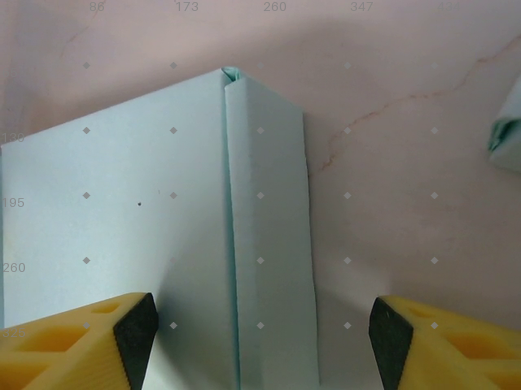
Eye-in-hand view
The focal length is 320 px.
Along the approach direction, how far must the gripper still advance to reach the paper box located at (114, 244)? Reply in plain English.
Roughly 0.023 meters ahead of the tips.

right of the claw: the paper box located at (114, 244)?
No

